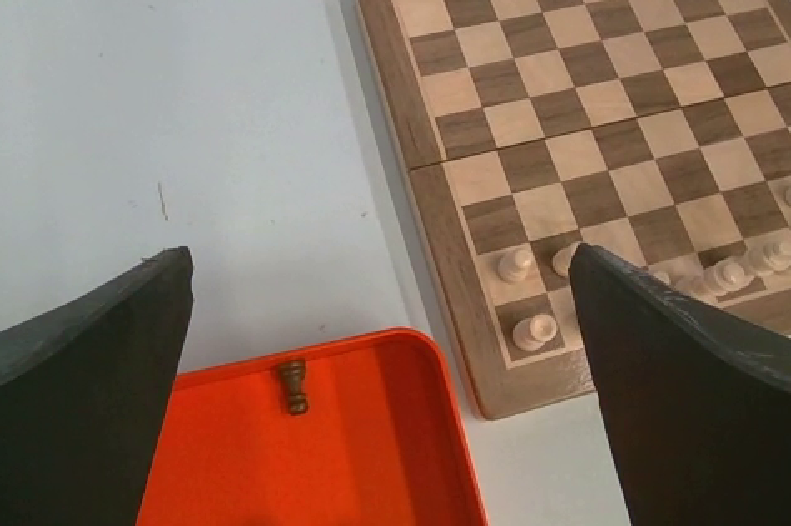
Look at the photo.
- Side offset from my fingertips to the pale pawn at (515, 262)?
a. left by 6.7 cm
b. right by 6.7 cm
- b
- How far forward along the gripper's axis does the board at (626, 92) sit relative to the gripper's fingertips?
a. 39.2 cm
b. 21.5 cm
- b
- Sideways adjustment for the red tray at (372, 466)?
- left by 0.8 cm
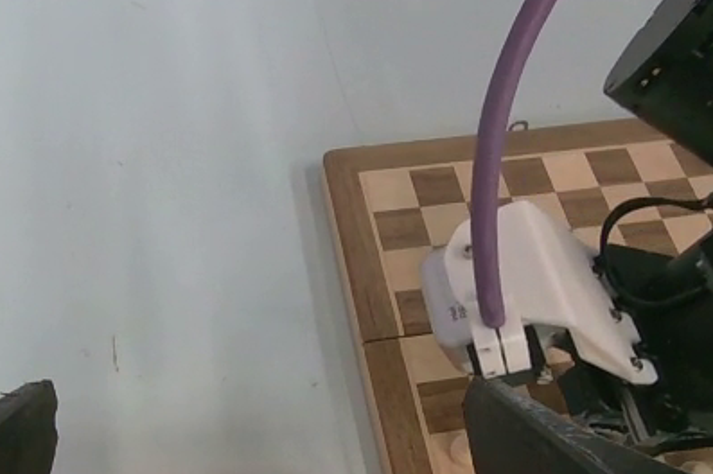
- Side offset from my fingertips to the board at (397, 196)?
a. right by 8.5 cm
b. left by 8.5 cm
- a
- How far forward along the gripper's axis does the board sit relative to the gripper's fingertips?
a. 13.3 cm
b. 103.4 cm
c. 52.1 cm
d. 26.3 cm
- d
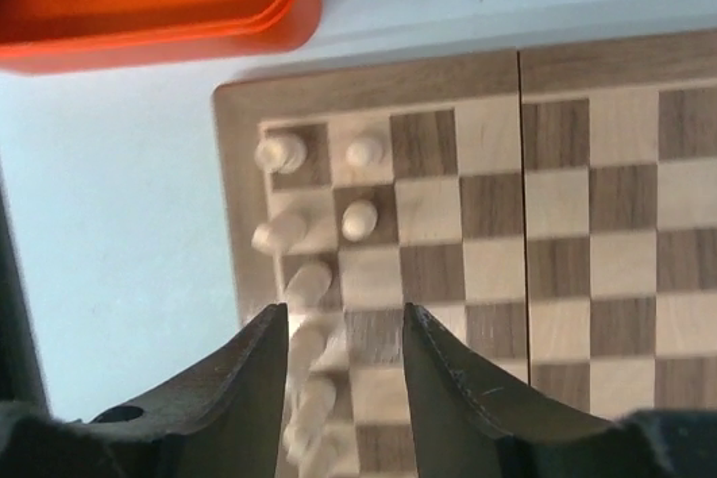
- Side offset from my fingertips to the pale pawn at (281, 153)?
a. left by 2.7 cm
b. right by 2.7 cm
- a
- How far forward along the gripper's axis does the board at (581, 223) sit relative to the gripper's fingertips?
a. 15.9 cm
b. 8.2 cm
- b
